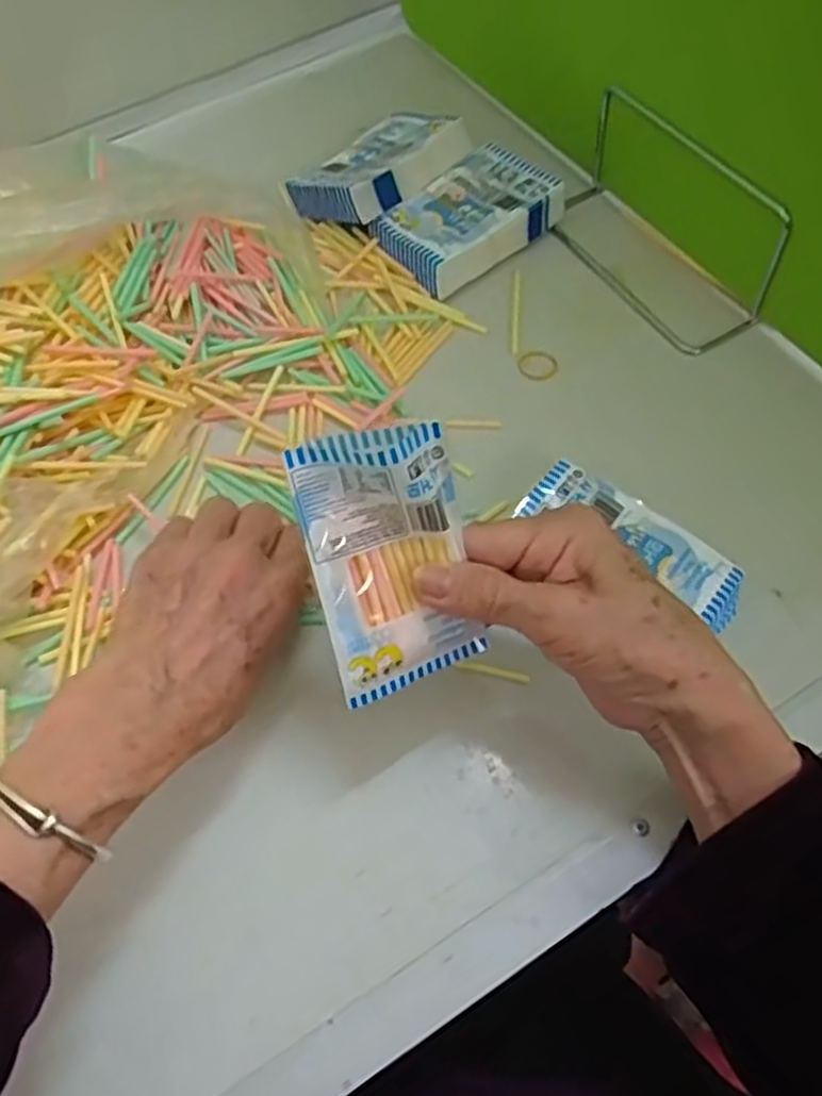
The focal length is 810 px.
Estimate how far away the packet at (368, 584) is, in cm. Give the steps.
Endpoints: (349, 431), (411, 684)
Physical span ≈ 9.8 cm
Apparent span = √((411 - 349)² + (684 - 431)²) = 260 px
Depth = focal length × physical span / apparent span = 810 × 9.8 / 260 = 30.5 cm
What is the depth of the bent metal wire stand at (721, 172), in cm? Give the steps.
Endpoints: (595, 131), (780, 268)
Physical span ≈ 13.4 cm
Apparent span = √((780 - 595)² + (268 - 131)²) = 230 px
Depth = focal length × physical span / apparent span = 810 × 13.4 / 230 = 47.2 cm
